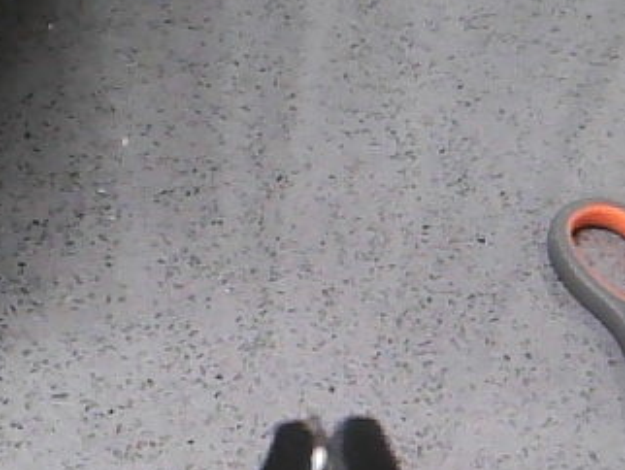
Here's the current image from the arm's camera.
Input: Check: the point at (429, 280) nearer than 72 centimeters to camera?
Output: yep
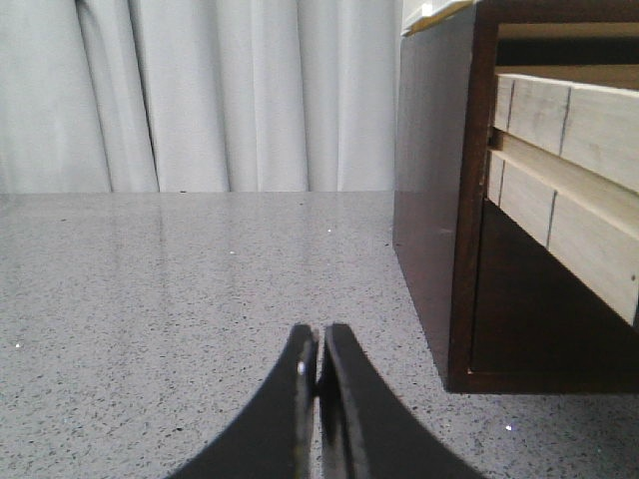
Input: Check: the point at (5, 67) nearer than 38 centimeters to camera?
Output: nope
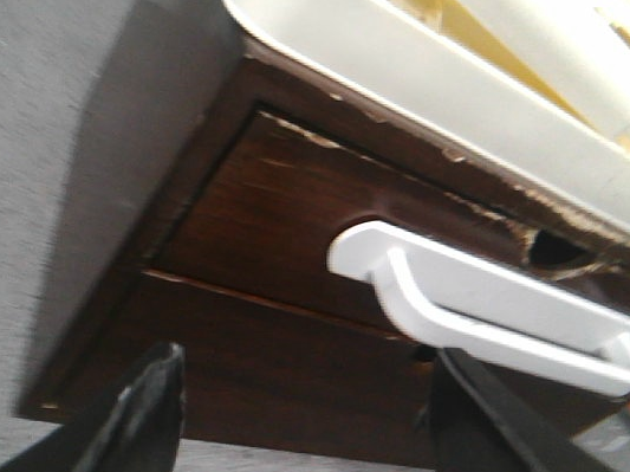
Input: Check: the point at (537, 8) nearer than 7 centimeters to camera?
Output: nope
